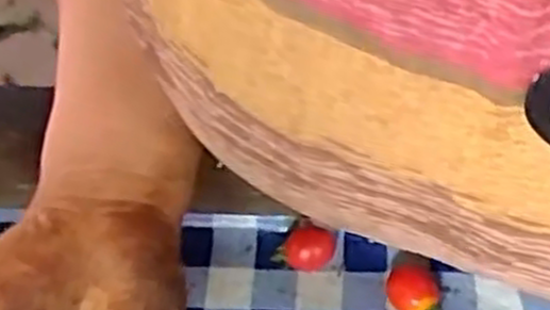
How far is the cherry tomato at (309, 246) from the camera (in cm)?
46.2
